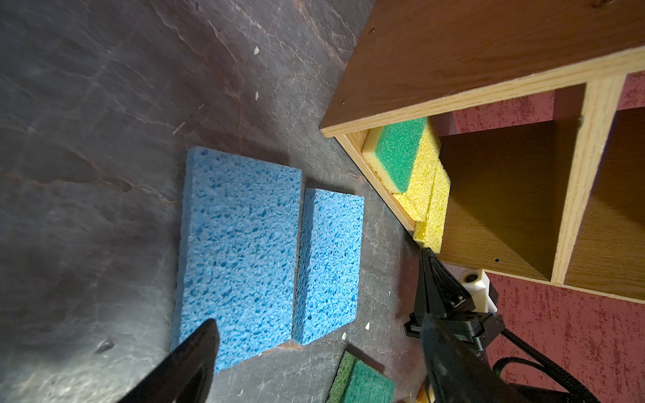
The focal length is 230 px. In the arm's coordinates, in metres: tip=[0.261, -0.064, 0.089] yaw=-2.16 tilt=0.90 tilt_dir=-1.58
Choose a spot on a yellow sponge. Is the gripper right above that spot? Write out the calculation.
Yellow sponge: at (413, 199)
Going straight down, the gripper lands at: (238, 287)
Error right in the image ≈ 0.215 m
Error up in the image ≈ 0.049 m
Image right, in the arm's axes = (cos(yaw), sin(yaw)) = (cos(-2.16), sin(-2.16)) = (-0.556, -0.831)
Image up, in the arm's axes = (-sin(yaw), cos(yaw)) = (0.831, -0.556)
Move = error right · image right + error up · image up = 0.215 · (-0.556, -0.831) + 0.049 · (0.831, -0.556) = (-0.079, -0.206) m
Goal = tip + move = (0.261, -0.064) + (-0.079, -0.206) = (0.182, -0.270) m
Distance to move = √((-0.079)² + (-0.206)²) = 0.221 m
Lined up (within 0.02 m)? 0.221 ≥ 0.02, so no
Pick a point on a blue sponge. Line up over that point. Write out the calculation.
Blue sponge: at (243, 195)
Going straight down, the gripper lands at: (238, 287)
Error right in the image ≈ 0.003 m
Error up in the image ≈ 0.053 m
Image right, in the arm's axes = (cos(yaw), sin(yaw)) = (cos(-2.16), sin(-2.16)) = (-0.556, -0.831)
Image up, in the arm's axes = (-sin(yaw), cos(yaw)) = (0.831, -0.556)
Move = error right · image right + error up · image up = 0.003 · (-0.556, -0.831) + 0.053 · (0.831, -0.556) = (0.042, -0.032) m
Goal = tip + move = (0.261, -0.064) + (0.042, -0.032) = (0.303, -0.096) m
Distance to move = √(0.042² + (-0.032)²) = 0.053 m
Lined up to begin with (within 0.02 m)? 0.053 ≥ 0.02, so no
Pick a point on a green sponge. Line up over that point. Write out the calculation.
Green sponge: at (390, 146)
Going straight down, the gripper lands at: (238, 287)
Error right in the image ≈ 0.146 m
Error up in the image ≈ 0.099 m
Image right, in the arm's axes = (cos(yaw), sin(yaw)) = (cos(-2.16), sin(-2.16)) = (-0.556, -0.831)
Image up, in the arm's axes = (-sin(yaw), cos(yaw)) = (0.831, -0.556)
Move = error right · image right + error up · image up = 0.146 · (-0.556, -0.831) + 0.099 · (0.831, -0.556) = (0.001, -0.176) m
Goal = tip + move = (0.261, -0.064) + (0.001, -0.176) = (0.262, -0.240) m
Distance to move = √(0.001² + (-0.176)²) = 0.176 m
Lined up to begin with (within 0.02 m)? 0.176 ≥ 0.02, so no
